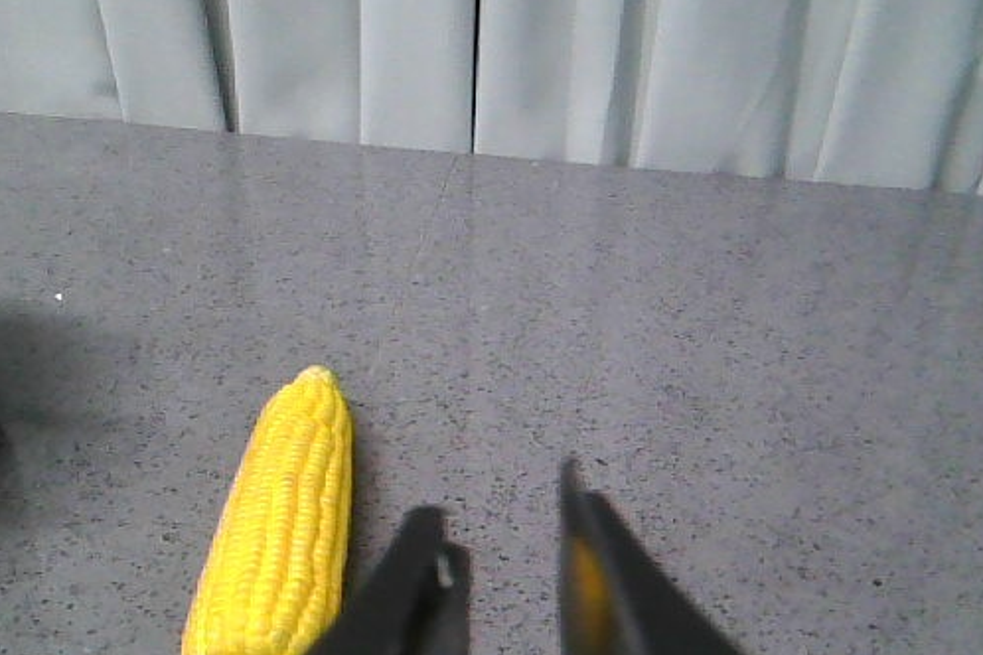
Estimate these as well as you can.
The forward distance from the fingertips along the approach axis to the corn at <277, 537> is 19.5 centimetres.
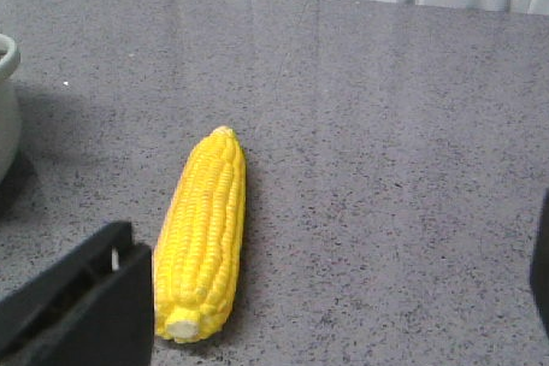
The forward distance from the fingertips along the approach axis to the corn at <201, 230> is 19.6 centimetres.
